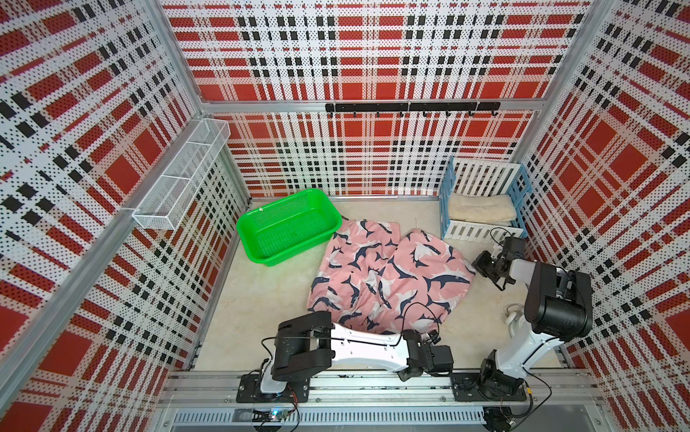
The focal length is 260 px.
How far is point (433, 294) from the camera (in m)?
0.933
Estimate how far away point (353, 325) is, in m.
0.844
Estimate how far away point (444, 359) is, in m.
0.586
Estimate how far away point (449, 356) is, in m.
0.592
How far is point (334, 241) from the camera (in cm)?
100.6
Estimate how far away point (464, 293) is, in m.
0.898
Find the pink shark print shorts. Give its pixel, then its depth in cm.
(367, 274), 96.7 cm
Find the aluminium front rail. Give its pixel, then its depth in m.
(327, 388), 0.759 m
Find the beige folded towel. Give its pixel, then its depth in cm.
(462, 207), 114.2 cm
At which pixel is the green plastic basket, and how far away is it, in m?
(277, 232), 1.110 m
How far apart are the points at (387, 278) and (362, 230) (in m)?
0.239
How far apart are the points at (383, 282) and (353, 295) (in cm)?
12.1
